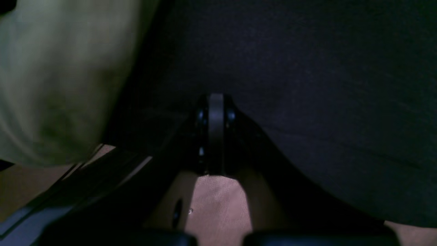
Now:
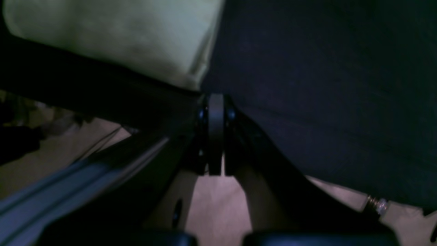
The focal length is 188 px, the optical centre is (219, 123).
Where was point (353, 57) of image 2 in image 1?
[381, 59]
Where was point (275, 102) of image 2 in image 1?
[281, 116]
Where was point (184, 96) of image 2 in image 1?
[171, 111]
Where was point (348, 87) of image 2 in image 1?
[374, 97]
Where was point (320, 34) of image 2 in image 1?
[339, 31]
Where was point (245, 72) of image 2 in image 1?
[245, 80]
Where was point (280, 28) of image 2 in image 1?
[288, 24]
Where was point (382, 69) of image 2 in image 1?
[419, 74]
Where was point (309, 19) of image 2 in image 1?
[327, 11]
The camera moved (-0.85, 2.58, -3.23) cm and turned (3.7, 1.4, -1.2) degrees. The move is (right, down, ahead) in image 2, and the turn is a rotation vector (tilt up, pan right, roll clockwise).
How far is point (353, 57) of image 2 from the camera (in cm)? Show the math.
Same point in image 1: (381, 59)
Lens distortion: small
With the camera's turn undone = (381, 59) rotated by (-3.7, -1.4, 1.2) degrees = (371, 77)
Shift in y = 77 - 57 = 20 px
Pixels from centre = 77 - 123 = -46 px
Depth = (focal length * move down - pixels from centre * move ahead) / shift = (188 * 2.58 - (-46) * (-3.23)) / 20 = (485.04 - 148.58) / 20 = 336.46 / 20 = 16.8 cm
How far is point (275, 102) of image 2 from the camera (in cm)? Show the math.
Same point in image 1: (281, 116)
Lens distortion: small
With the camera's turn undone = (281, 116) rotated by (-3.7, -1.4, 1.2) degrees = (276, 129)
Shift in y = 129 - 102 = 27 px
Pixels from centre = 129 - 123 = 6 px
Depth = (focal length * move down - pixels from centre * move ahead) / shift = (188 * 2.58 - 6 * (-3.23)) / 27 = (485.04 - (-19.38)) / 27 = 504.42 / 27 = 18.7 cm
